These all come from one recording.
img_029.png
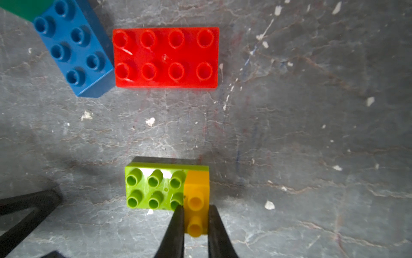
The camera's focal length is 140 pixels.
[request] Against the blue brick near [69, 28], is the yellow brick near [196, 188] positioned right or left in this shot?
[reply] right
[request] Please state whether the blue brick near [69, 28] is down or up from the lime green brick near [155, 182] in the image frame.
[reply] up
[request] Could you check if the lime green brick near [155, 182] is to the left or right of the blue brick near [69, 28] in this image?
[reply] right
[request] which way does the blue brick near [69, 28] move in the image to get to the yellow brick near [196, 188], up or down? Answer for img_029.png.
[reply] down
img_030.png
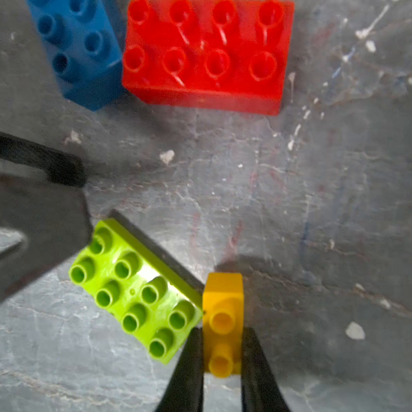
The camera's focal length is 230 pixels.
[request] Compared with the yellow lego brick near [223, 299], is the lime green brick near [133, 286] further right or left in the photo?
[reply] left
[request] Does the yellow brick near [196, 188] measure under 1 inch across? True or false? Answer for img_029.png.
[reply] true
